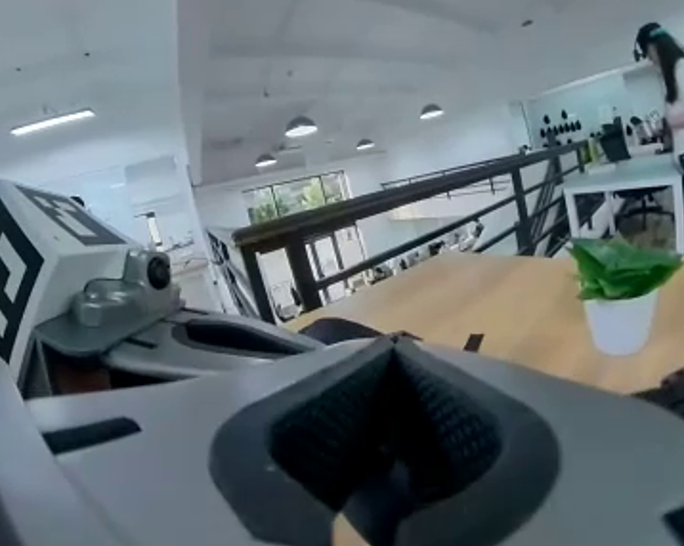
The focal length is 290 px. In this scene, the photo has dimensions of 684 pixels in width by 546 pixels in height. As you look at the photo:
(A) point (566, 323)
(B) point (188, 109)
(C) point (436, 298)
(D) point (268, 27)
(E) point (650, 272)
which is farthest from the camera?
(D) point (268, 27)

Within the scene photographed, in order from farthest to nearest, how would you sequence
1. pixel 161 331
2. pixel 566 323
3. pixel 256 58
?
pixel 256 58
pixel 566 323
pixel 161 331

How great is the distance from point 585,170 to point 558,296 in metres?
2.477

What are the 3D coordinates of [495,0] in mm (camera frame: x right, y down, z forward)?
(2338, -4237, 2836)

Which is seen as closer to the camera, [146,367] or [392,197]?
[146,367]

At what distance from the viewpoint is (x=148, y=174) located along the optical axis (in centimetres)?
484.7

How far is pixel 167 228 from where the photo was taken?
5217 mm

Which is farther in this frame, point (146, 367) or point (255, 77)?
point (255, 77)

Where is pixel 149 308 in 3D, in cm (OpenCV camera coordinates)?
(-10.1, 2.2, 14.6)

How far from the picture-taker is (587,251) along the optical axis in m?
0.298

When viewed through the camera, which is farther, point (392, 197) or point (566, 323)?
point (392, 197)

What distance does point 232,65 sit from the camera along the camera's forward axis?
380.0cm

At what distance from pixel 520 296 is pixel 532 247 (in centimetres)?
135.8

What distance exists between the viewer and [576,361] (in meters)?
0.325

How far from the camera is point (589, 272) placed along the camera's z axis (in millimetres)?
296

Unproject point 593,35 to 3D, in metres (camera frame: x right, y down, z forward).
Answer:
(4.447, -4.070, 2.789)

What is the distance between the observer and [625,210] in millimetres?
2318

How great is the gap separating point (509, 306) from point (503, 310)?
0.055 feet

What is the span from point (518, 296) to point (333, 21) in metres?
4.670

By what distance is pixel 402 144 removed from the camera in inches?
231.94

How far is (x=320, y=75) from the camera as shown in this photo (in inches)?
178.84

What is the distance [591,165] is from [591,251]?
9.447ft

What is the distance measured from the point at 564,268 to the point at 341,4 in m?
4.377
